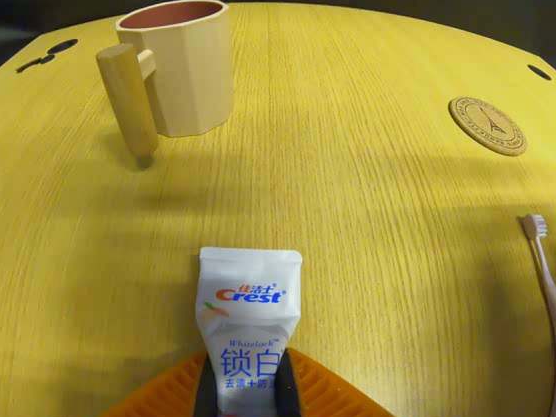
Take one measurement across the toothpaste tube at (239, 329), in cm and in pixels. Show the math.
True size ≈ 3.8 cm
Edge pixels: (200, 328), (291, 332)
Size in the image = √((291 − 200)² + (332 − 328)²) = 91 px
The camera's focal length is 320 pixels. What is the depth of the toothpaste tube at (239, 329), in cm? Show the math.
Distance from the camera = focal length × true size / size in the image = 320 × 3.8 / 91 = 13.4 cm
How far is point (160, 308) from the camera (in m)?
0.159
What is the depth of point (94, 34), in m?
0.386
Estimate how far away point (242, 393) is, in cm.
11.2
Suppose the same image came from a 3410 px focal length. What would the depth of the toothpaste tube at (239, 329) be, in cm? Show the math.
Distance from the camera = focal length × true size / size in the image = 3410 × 3.8 / 91 = 142.4 cm
